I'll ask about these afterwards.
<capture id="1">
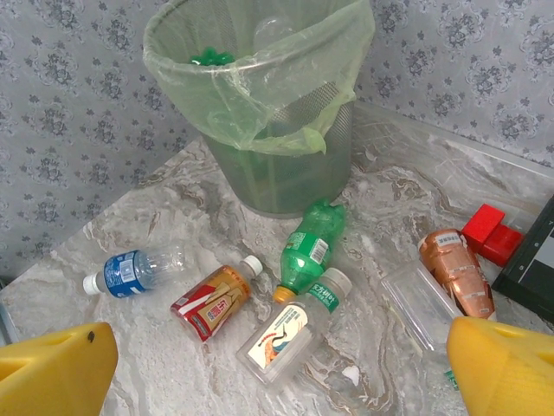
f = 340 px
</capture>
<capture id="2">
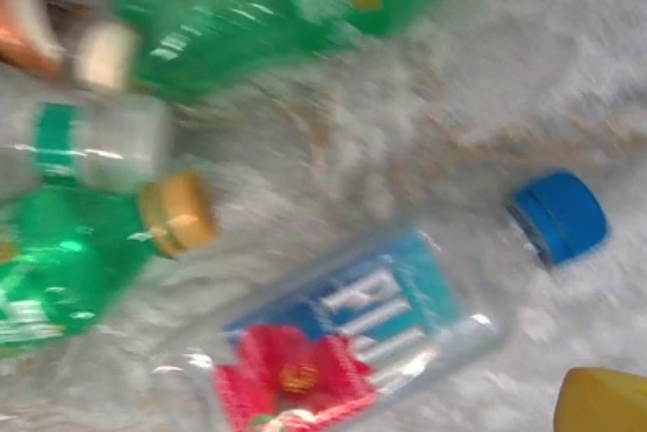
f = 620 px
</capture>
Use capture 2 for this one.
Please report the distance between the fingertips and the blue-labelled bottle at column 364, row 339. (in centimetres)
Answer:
Something like 11.5 cm.
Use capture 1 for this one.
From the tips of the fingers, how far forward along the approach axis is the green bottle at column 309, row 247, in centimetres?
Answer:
About 30.8 cm along the axis.
